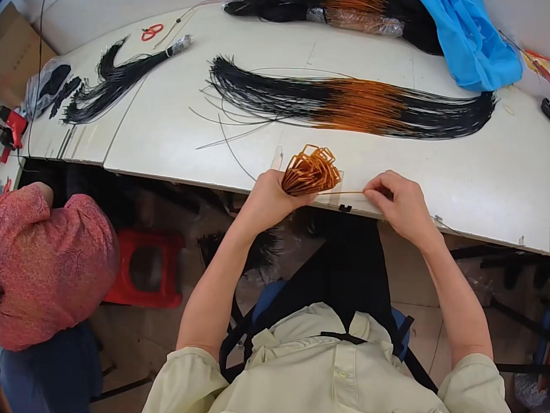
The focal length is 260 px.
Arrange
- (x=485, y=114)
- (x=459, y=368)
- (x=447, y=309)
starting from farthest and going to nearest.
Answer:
(x=485, y=114) → (x=447, y=309) → (x=459, y=368)

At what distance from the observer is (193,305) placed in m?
0.331

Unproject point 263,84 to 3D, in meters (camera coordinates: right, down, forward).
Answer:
(-0.031, -0.241, 0.468)

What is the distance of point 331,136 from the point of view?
41.5 cm

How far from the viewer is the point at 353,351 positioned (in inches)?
11.52

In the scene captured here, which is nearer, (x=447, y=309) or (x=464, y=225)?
(x=447, y=309)

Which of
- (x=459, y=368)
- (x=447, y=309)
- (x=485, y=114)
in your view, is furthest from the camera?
(x=485, y=114)

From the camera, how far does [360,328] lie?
0.427 meters

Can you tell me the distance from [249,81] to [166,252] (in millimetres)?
862

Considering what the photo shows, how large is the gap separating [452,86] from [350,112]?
0.878 ft

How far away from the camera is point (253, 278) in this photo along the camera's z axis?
1.100 meters

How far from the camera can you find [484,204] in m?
0.336

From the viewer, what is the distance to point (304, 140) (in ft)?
1.386

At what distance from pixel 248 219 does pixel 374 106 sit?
301 mm

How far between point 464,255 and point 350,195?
3.272 ft

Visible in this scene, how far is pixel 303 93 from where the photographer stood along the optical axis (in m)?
0.445

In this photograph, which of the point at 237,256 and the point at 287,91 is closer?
the point at 237,256

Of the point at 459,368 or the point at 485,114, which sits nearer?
the point at 459,368

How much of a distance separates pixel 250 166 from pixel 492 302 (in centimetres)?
126.4

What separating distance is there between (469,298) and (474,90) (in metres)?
0.450

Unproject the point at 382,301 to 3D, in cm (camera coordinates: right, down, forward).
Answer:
(24.2, 22.0, 51.8)

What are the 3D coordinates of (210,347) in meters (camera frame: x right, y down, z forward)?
(-0.106, 0.204, 0.331)

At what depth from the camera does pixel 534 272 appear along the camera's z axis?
82.4 centimetres
